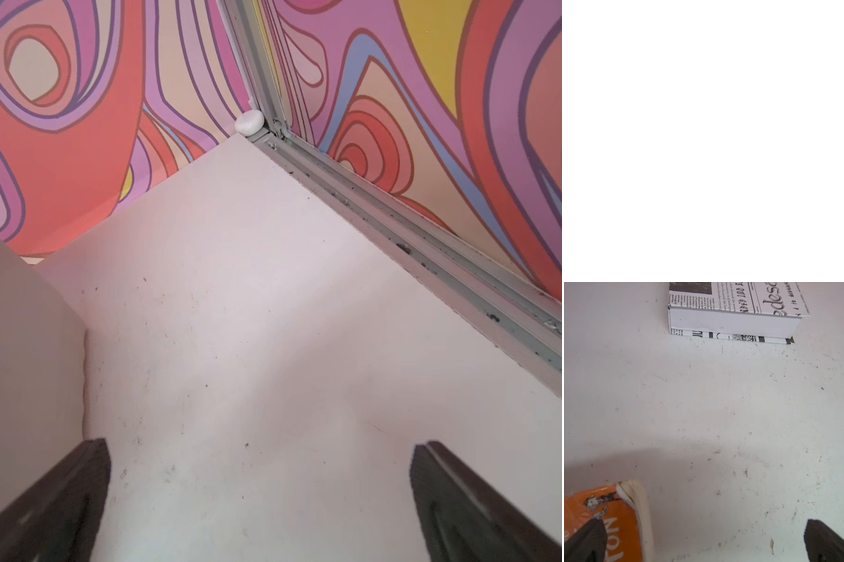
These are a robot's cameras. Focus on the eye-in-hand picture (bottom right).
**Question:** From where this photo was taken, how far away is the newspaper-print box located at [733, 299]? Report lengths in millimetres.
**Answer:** Approx. 237 millimetres.

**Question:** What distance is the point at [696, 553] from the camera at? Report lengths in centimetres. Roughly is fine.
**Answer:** Approx. 16 centimetres.

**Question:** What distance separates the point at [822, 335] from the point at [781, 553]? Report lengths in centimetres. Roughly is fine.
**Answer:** Approx. 30 centimetres.

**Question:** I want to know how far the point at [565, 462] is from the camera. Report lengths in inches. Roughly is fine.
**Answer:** Approx. 7 inches.

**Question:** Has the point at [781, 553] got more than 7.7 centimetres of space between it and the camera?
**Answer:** Yes.

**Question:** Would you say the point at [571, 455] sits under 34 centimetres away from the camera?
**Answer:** Yes.

